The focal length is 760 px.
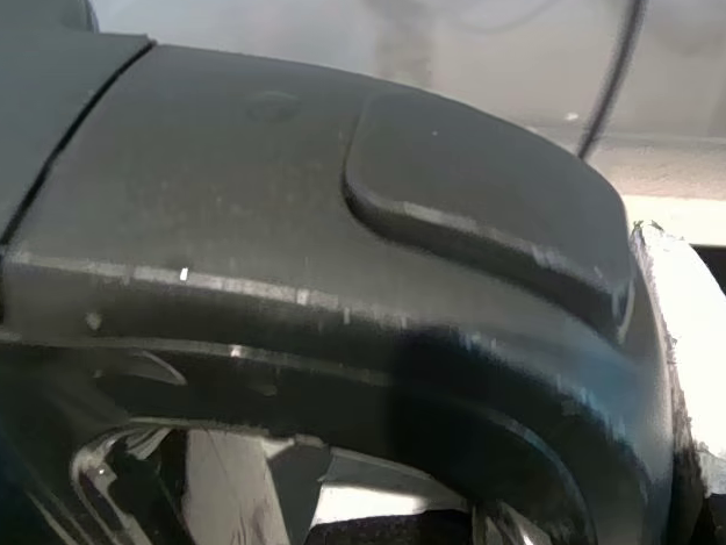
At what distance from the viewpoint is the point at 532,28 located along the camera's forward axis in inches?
18.27

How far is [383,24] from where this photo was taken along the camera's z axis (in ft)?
1.554

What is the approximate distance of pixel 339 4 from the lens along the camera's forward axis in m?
0.468

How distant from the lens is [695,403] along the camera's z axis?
0.280 ft

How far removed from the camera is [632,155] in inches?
20.47

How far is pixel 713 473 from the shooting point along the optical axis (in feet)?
0.251

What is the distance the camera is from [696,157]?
515mm

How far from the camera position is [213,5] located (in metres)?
0.478

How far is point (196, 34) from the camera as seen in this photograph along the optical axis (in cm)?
49.2
